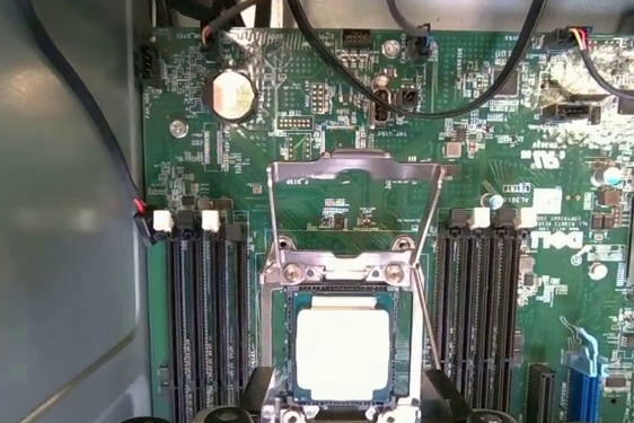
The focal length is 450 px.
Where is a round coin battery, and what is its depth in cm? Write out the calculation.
Pixel: (231, 93)
Opposite edges: (232, 70), (232, 122)
Size in the image = 122 - 70 = 52 px
Real size ~ 2.2 cm
Depth = focal length * real size / size in the image = 450 * 2.2 / 52 = 19.0 cm
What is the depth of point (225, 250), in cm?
20.1
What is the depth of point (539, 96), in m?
0.20
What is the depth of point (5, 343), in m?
0.11
